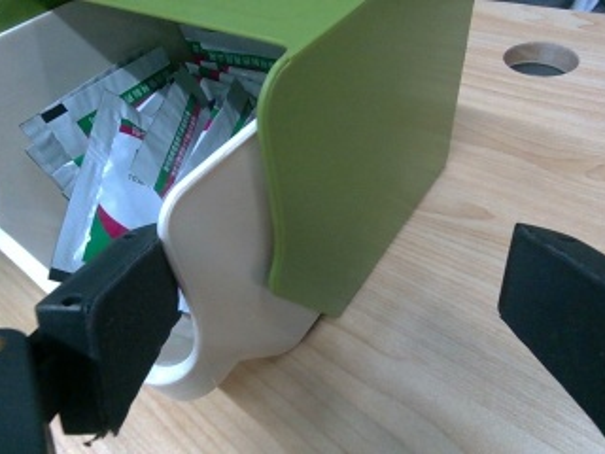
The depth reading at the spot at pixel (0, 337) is 60 mm.
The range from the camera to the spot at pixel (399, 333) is 180 mm.
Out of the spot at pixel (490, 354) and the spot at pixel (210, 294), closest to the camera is the spot at pixel (210, 294).
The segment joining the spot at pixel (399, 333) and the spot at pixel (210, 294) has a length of 109 mm.
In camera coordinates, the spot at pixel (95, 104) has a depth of 177 mm.
